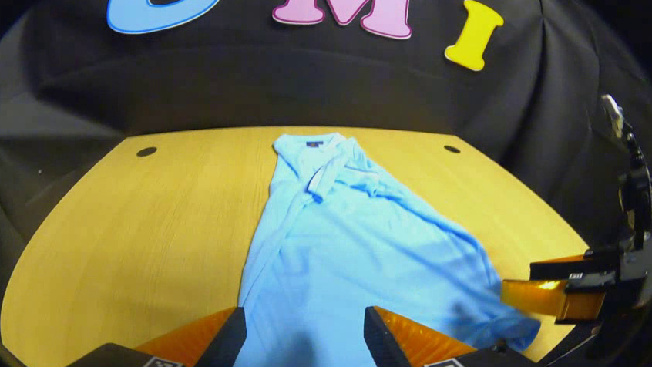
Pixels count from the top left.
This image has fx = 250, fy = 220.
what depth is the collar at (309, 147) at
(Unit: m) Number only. 0.524
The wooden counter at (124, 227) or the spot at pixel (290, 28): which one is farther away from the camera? spot at pixel (290, 28)
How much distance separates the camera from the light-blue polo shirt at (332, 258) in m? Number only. 0.265
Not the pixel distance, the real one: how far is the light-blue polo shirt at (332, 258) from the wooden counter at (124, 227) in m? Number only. 0.293
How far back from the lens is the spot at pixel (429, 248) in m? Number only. 0.290
